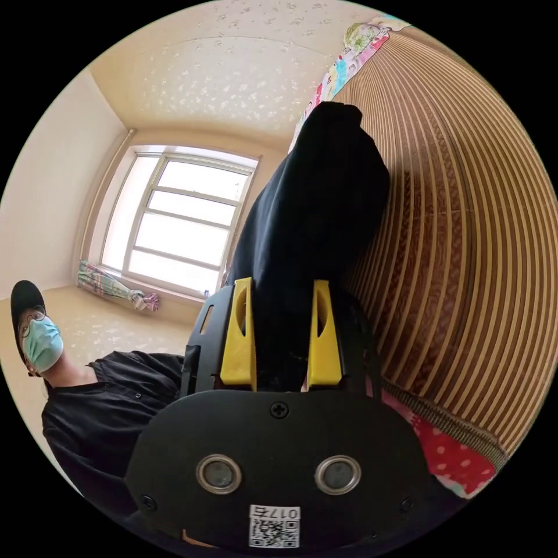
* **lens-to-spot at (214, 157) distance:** 1.56 metres
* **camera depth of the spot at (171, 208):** 1.63 metres
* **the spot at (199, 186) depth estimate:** 1.67 metres
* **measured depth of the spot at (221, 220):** 1.76 metres
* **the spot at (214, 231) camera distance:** 1.76 metres
